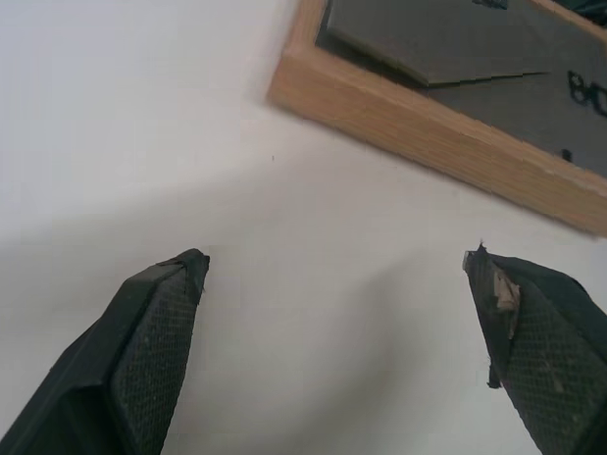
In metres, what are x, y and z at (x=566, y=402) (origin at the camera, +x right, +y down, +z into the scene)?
(0.043, 0.029, 0.063)

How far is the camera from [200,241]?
0.357ft

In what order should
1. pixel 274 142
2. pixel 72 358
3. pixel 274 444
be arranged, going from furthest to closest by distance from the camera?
pixel 274 142 > pixel 274 444 > pixel 72 358

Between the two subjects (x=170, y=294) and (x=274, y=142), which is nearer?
(x=170, y=294)

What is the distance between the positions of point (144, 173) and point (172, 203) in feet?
0.041

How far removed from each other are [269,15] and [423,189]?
3.54 inches

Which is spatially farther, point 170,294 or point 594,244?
point 594,244

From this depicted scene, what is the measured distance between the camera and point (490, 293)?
0.085 meters

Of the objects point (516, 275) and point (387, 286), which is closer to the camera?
point (516, 275)

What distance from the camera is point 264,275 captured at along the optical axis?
0.365 feet

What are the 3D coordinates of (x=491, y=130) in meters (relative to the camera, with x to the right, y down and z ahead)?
(0.067, -0.034, 0.136)

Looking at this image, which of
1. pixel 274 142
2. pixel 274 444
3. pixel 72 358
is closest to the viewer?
pixel 72 358

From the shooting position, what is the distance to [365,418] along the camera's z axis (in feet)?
0.341

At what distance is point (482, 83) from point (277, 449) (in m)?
0.141

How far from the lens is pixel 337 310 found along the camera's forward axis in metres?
0.114

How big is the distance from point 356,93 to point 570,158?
9.1 centimetres

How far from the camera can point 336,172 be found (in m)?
0.133

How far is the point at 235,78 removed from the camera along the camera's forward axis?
0.442ft

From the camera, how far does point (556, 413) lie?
0.065 m

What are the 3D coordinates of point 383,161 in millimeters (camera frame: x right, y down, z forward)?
(29, -24, 142)

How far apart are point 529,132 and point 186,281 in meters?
0.134

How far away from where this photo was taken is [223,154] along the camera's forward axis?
0.401ft

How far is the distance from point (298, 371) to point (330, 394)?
0.43 inches
